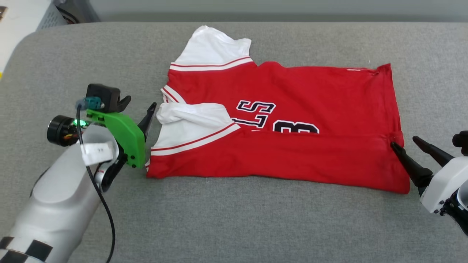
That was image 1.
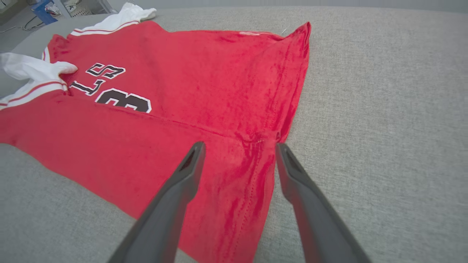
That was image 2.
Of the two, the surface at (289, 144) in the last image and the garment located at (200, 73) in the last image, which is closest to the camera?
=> the surface at (289, 144) in the last image
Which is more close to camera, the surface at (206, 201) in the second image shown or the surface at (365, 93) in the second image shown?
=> the surface at (206, 201) in the second image shown
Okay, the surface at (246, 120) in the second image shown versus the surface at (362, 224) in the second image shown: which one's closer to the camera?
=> the surface at (362, 224) in the second image shown
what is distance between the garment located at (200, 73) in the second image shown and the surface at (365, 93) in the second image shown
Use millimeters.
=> approximately 171 mm
